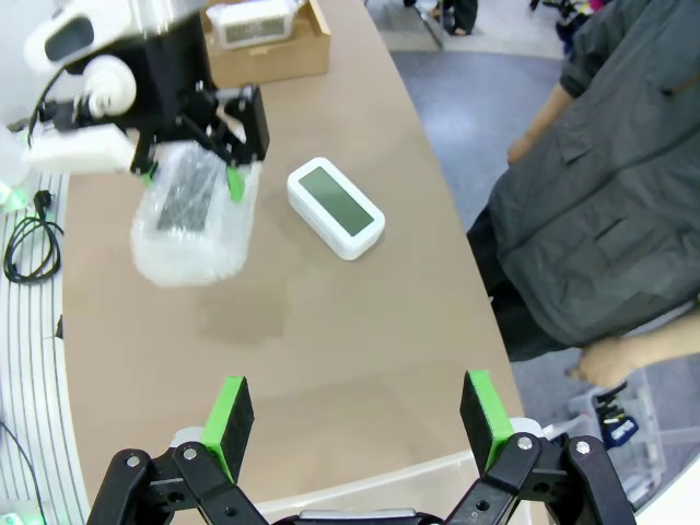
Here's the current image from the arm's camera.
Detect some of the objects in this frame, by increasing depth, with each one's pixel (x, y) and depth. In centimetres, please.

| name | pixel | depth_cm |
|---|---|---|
| white plastic bin | [436, 487] | 44.1 |
| white digital clock | [337, 210] | 50.6 |
| brown cardboard box | [306, 51] | 58.7 |
| clear plastic container | [639, 464] | 132.7 |

